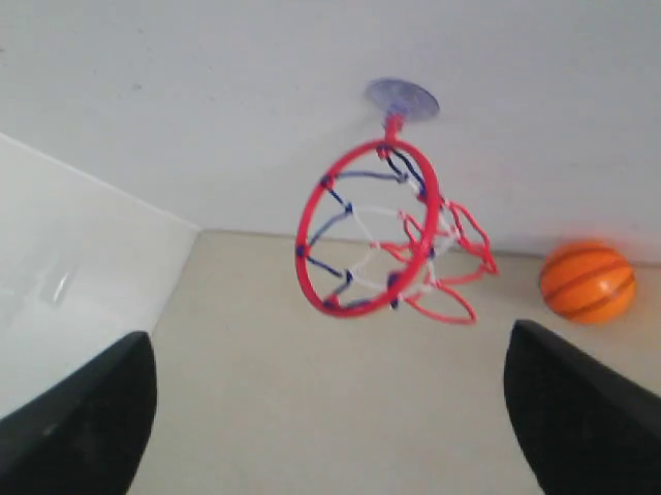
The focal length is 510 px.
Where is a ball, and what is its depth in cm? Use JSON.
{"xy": [586, 277], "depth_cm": 35.2}
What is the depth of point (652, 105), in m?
0.21
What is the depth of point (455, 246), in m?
0.50
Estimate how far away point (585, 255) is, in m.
0.36
